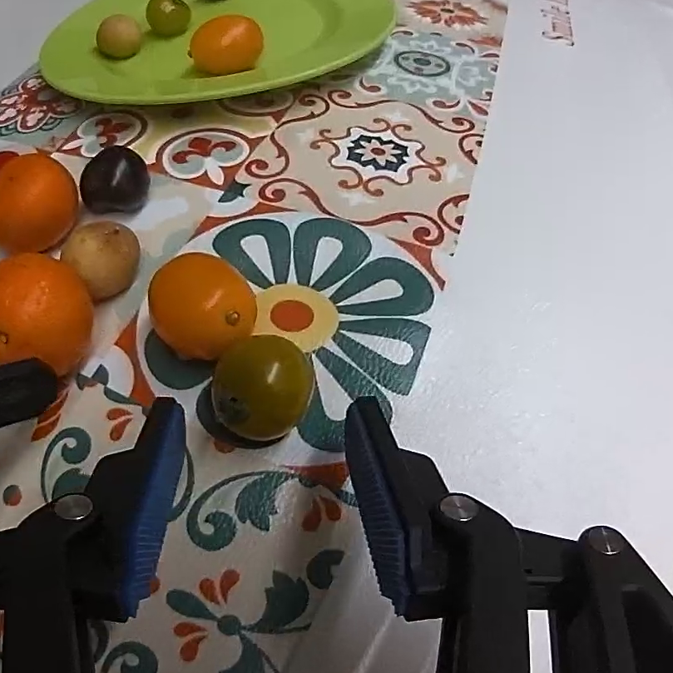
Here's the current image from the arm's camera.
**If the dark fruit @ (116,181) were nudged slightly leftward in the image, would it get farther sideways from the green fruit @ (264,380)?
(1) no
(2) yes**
(2) yes

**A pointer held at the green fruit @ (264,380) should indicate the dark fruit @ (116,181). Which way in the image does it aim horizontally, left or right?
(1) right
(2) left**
(2) left

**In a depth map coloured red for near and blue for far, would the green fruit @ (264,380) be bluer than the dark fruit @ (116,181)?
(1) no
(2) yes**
(1) no

